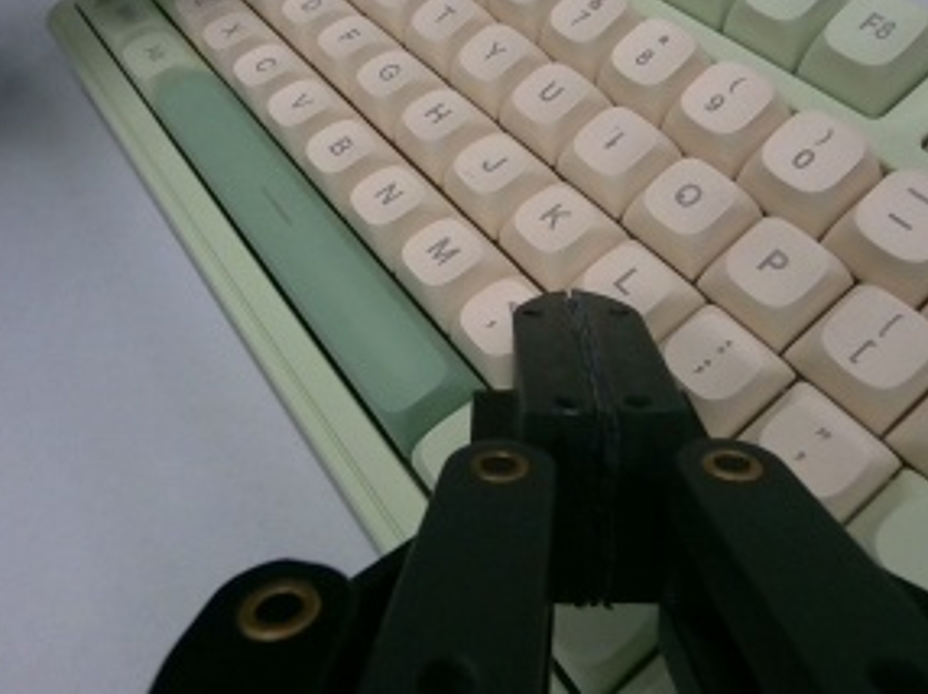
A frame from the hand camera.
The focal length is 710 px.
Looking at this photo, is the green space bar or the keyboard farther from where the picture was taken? The keyboard
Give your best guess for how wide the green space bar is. Around 1.6 cm
